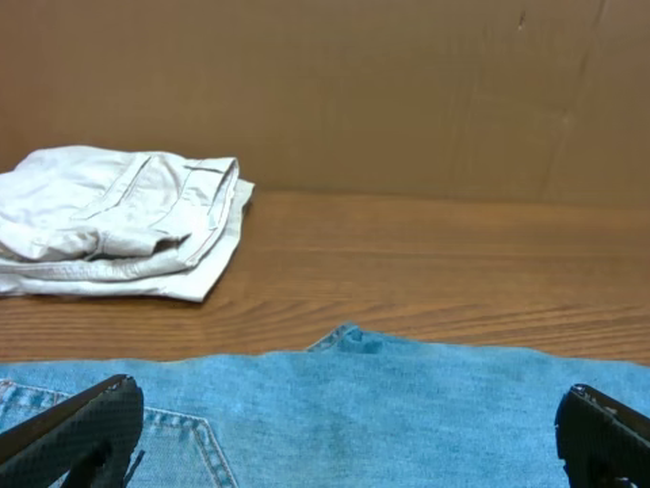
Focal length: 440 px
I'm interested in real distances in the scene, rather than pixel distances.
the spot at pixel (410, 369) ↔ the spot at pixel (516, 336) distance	11.3 centimetres
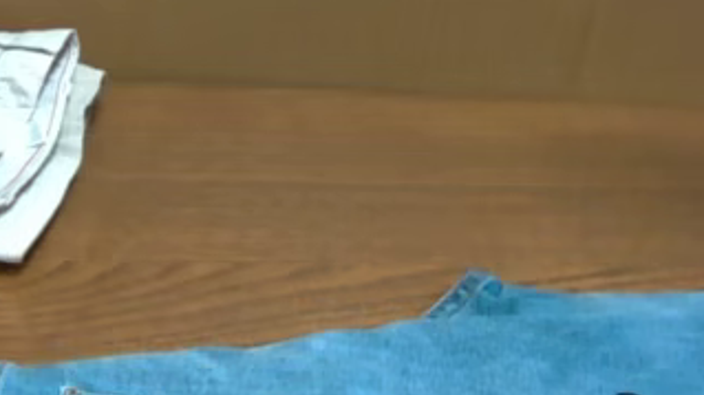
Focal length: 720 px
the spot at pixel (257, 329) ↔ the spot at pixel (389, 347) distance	6.6 centimetres
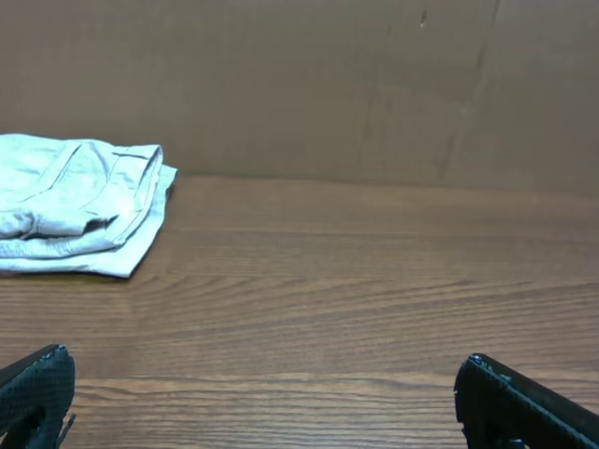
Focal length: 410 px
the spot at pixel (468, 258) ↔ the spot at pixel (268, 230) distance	23.9 centimetres
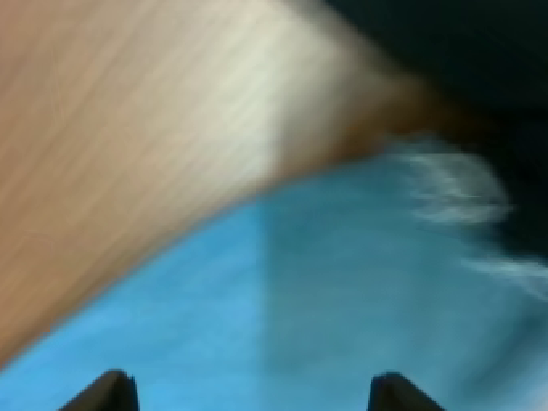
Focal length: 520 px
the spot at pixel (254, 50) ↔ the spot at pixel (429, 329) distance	12.7 centimetres
